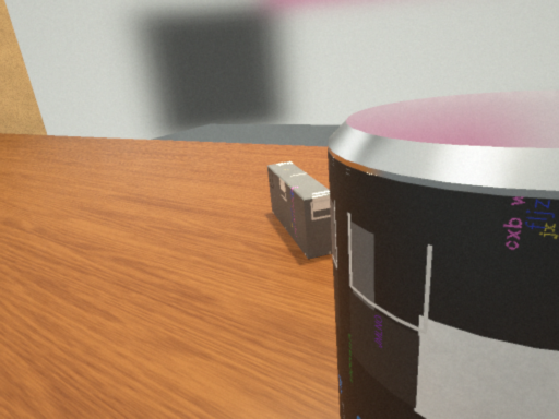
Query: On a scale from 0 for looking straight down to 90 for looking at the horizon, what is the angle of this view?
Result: 69°
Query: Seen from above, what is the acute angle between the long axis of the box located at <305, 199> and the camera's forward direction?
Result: 14°
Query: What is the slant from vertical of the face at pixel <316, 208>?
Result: 0°
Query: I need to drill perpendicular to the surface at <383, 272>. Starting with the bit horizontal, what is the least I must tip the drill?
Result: 0°
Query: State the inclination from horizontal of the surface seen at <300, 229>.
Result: 90°
